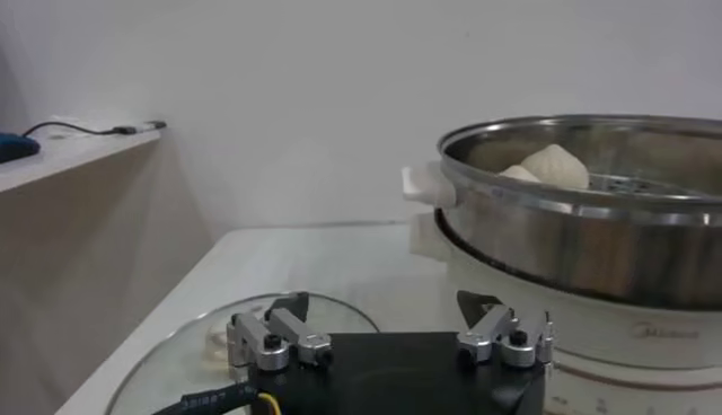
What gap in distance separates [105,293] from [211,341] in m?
0.632

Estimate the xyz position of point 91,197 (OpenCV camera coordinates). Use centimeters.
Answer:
(-56.1, -2.7, 75.4)

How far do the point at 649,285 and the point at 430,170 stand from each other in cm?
18.9

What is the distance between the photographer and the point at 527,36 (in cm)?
57.8

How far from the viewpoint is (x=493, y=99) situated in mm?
621

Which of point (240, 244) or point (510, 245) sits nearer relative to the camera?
point (510, 245)

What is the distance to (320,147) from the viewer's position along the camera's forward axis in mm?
681

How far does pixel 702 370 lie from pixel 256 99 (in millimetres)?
663

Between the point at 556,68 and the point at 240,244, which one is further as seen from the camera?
the point at 240,244

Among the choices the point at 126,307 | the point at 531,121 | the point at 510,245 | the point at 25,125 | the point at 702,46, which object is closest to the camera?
the point at 510,245

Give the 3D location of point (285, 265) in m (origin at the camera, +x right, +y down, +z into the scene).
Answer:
(-0.128, 0.089, 0.605)

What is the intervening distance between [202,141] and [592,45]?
68.6 cm

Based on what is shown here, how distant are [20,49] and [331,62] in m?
0.566

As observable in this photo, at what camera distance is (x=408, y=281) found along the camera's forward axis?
0.538 meters

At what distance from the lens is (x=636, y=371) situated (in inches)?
10.15

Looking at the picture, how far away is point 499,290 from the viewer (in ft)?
0.967

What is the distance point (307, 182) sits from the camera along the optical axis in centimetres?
71.0

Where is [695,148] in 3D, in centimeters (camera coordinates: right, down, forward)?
(34.1, -6.5, 37.7)

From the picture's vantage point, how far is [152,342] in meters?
0.455

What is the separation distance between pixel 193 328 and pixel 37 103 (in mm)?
583

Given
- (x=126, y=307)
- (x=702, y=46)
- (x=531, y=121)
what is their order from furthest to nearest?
(x=126, y=307)
(x=702, y=46)
(x=531, y=121)

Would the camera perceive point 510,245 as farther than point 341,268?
No

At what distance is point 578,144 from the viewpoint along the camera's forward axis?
0.439 metres
